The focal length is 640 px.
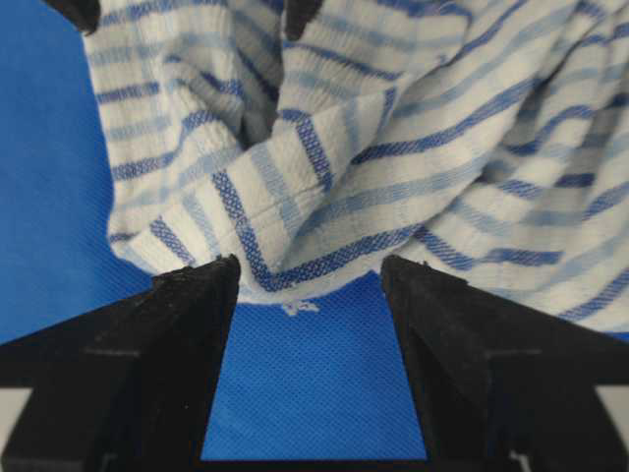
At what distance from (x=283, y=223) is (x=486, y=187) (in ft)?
0.22

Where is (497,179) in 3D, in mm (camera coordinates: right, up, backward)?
(60, 21, -205)

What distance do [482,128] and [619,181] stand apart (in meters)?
0.05

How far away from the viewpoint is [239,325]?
215mm

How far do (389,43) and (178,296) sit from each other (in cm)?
13.5

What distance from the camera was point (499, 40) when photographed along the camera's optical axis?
20.7 centimetres

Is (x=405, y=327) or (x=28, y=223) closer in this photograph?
(x=405, y=327)

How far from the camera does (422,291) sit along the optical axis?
0.387 feet

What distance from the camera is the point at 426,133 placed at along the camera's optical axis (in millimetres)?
207

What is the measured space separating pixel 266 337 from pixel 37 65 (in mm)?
120

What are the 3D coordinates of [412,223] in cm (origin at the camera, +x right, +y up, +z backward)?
(3.3, 0.7, -20.6)

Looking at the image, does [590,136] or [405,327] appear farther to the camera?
[590,136]

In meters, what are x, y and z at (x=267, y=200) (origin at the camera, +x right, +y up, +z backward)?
(-0.013, 0.013, -0.187)

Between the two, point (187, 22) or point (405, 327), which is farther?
point (187, 22)

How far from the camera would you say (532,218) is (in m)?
0.21

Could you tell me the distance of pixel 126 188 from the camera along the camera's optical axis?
212 millimetres

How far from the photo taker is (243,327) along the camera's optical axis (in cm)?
21.5

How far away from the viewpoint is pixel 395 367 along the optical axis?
216 mm

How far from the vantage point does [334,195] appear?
20.2 centimetres

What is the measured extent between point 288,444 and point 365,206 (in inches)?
3.33
